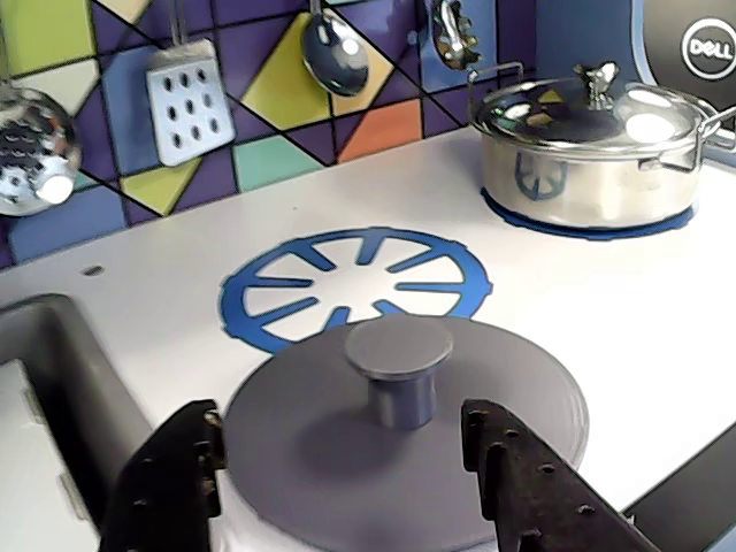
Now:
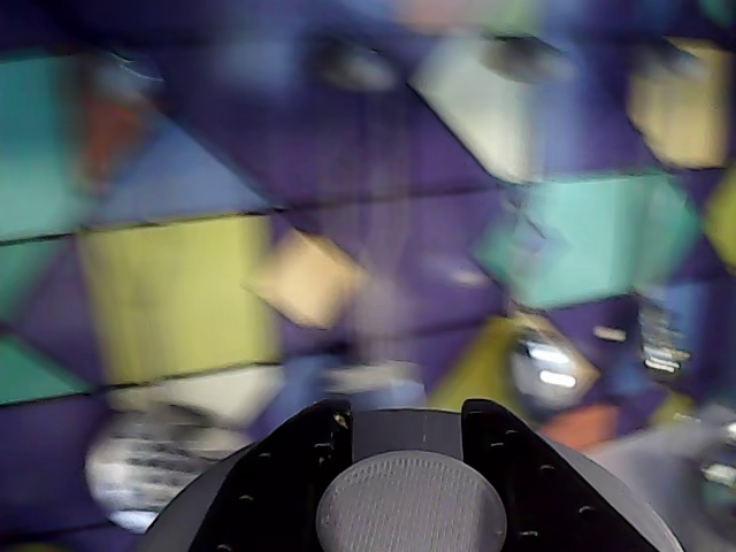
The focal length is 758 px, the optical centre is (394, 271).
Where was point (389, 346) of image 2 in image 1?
[196, 35]
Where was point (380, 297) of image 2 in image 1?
out of view
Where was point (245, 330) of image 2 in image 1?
out of view
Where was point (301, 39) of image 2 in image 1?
out of view
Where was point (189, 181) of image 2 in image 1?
out of view
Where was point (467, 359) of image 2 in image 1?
[273, 48]
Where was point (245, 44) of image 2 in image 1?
out of view
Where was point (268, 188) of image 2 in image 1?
out of view
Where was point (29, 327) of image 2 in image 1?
out of view
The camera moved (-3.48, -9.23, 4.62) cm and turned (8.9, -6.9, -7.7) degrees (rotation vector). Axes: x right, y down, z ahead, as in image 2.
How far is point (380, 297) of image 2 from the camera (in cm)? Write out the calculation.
Match in image 1: out of view, so can't triangulate
Depth by eye: about 29.9 cm
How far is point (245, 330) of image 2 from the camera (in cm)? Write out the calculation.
Match in image 1: out of view, so can't triangulate
Depth by eye: about 27.9 cm
